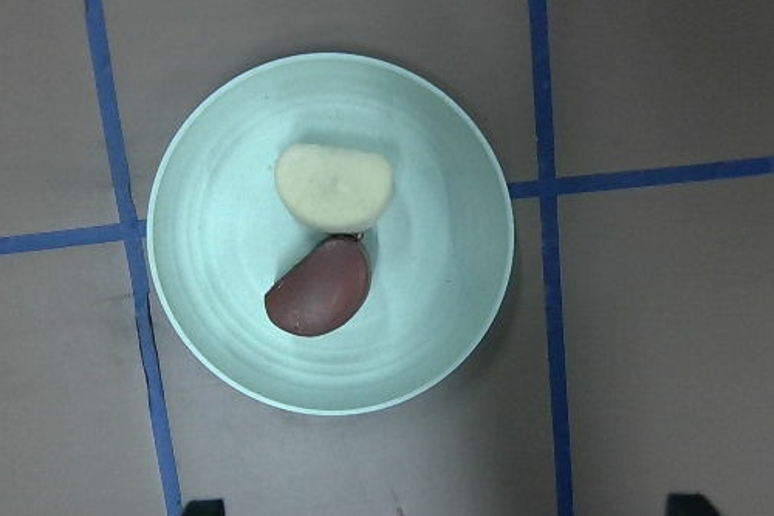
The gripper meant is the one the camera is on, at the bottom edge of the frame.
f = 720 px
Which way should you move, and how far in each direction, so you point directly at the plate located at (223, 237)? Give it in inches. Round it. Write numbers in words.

four inches to the left, two inches up

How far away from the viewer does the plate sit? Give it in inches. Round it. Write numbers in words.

sixteen inches

